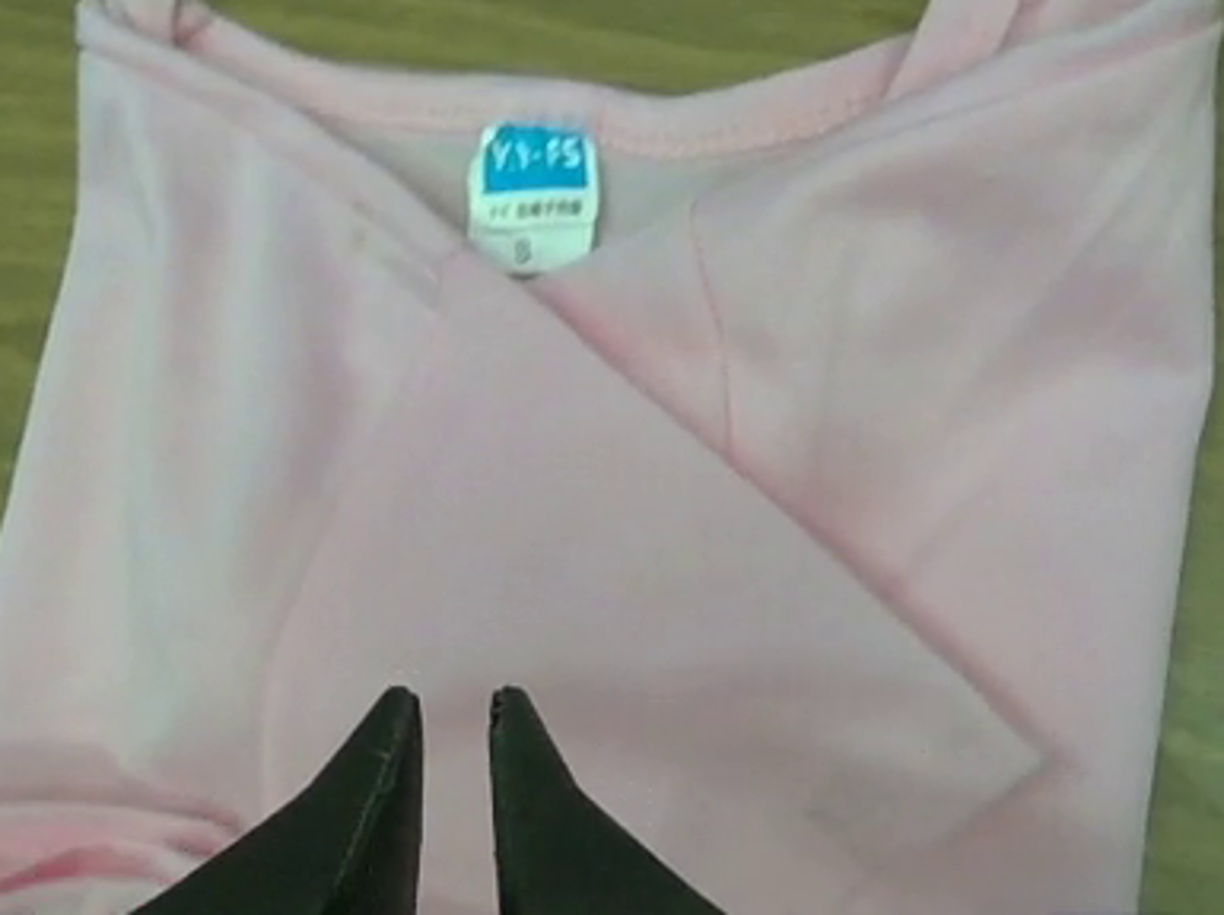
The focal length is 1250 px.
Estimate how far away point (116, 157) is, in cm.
27.8
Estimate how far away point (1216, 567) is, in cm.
19.5
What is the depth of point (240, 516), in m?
0.256
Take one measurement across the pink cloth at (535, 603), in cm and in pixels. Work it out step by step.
Actual span ≈ 23.3 cm
Edges: (6, 528), (1161, 692)
Apparent span = √((1161 - 6)² + (692 - 528)²) = 1167 px
